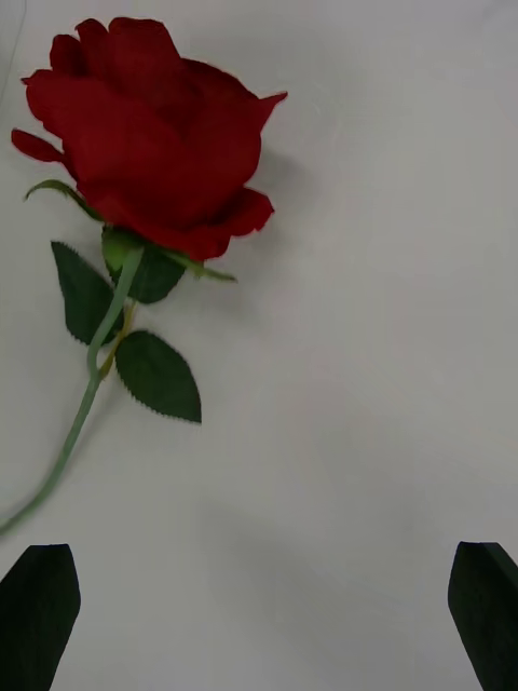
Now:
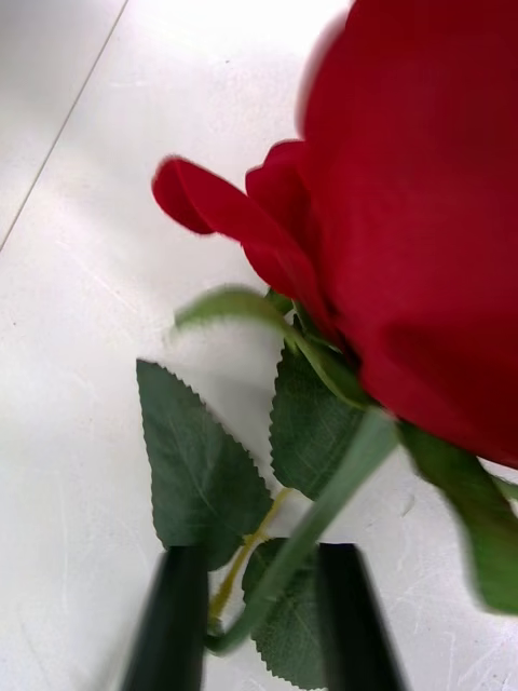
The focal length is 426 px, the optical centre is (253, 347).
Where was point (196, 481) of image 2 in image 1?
[83, 292]
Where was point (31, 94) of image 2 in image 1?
out of view
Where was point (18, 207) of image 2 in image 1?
out of view
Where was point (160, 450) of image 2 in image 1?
[66, 281]
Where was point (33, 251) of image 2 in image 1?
out of view
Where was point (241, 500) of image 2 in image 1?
[108, 302]
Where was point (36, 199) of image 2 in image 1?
out of view
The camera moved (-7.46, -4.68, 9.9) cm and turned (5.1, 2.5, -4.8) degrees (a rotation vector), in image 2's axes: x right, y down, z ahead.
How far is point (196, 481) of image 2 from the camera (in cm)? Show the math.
Match in image 1: (83, 292)
Lens distortion: small
Without the rotation = (83, 292) rotated by (-5.1, -2.5, 4.8) degrees = (66, 315)
Parallax in y = 315 - 481 = -166 px
Pixels from centre = 315 - 347 = -32 px
Depth = (focal length * move down - pixels from centre * move ahead) / parallax = (426 * (-4.68) - (-32) * 9.9) / (-166) = (-1993.68 - (-316.8)) / (-166) = -1676.88 / (-166) = 10.1 cm
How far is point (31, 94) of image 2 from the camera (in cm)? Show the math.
Match in image 1: out of view, so can't triangulate
Estimated depth: about 10.1 cm
